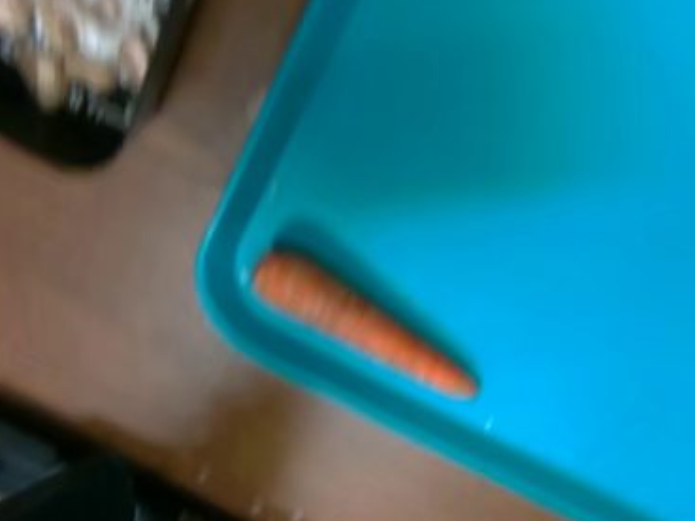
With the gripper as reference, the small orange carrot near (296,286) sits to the left.
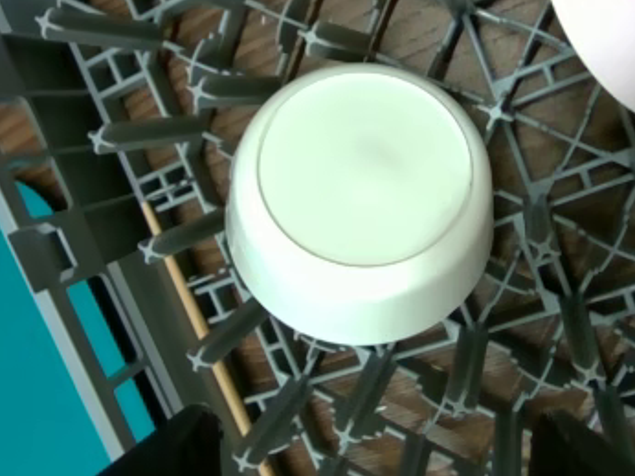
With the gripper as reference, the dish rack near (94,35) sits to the left.
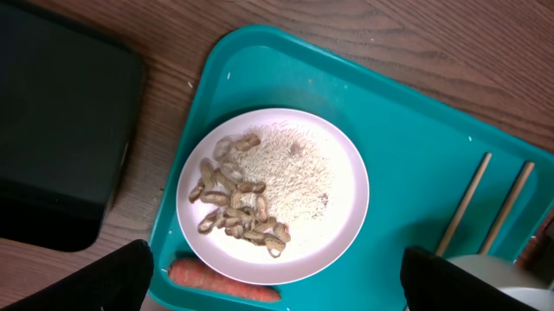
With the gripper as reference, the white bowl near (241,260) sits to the left.
